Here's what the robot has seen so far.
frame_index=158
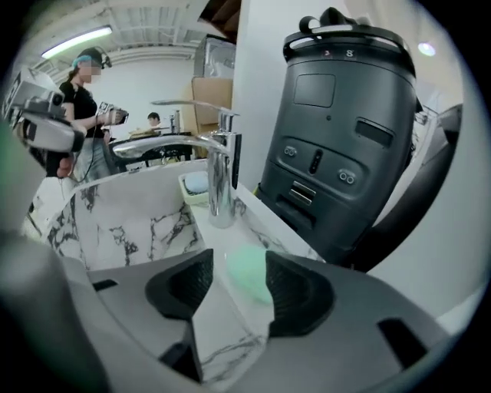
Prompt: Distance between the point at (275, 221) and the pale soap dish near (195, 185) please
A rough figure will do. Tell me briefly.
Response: Just about 19 centimeters.

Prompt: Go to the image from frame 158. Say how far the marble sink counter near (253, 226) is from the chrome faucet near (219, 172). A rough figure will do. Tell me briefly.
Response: About 10 centimeters, straight-line.

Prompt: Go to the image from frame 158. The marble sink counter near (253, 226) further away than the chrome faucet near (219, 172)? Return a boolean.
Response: true

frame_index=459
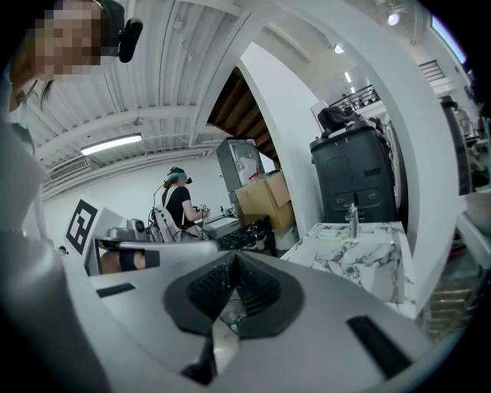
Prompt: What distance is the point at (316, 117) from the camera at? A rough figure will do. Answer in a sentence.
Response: The camera is 157 centimeters from the point at (316, 117).

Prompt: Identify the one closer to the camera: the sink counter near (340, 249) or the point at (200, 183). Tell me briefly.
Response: Going with the sink counter near (340, 249).

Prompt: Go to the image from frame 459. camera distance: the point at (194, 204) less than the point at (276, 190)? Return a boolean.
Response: false

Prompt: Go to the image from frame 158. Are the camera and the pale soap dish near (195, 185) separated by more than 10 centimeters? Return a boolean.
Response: true

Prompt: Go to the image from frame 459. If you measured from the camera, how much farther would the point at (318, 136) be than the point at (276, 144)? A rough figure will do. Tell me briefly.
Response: About 48 centimeters.

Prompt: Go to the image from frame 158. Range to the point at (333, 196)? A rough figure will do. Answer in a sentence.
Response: I'd say 34 centimeters.

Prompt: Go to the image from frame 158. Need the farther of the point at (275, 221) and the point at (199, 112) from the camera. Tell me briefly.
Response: Looks like the point at (199, 112).

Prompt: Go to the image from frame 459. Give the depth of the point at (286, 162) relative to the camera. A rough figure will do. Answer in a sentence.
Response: That's 93 centimeters.

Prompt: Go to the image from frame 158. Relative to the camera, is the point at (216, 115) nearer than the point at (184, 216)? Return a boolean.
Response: false

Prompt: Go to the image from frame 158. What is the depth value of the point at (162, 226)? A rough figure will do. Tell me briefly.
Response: Looks like 32 centimeters.

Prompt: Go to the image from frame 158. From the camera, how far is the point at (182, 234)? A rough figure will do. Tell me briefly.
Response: Looks like 31 centimeters.

